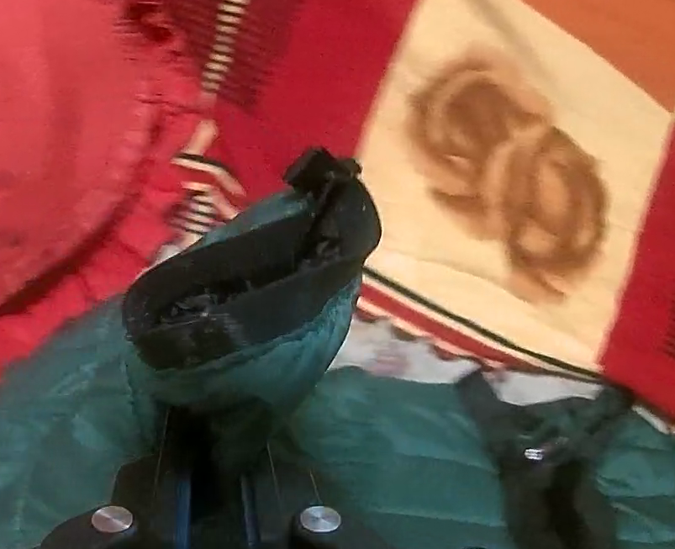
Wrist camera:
[request] Can you tell how far point [438, 25] is from the camera? Give it in centimetres. Round it. Reply in plain English.
[reply] The distance from the camera to point [438, 25] comes out to 38 cm.
[request] Can you tell how far point [591, 18] is from the camera? Give it in centimetres. Round it. Reply in plain English.
[reply] The distance from the camera to point [591, 18] comes out to 38 cm.
[request] Can you tell how far point [429, 147] is from the camera? Give it in centimetres. Round it. Reply in plain English.
[reply] The distance from the camera to point [429, 147] comes out to 40 cm.
[request] Can you tell how far point [48, 229] is from the camera? Give it in centimetres. Round it. Reply in plain English.
[reply] The distance from the camera to point [48, 229] comes out to 32 cm.
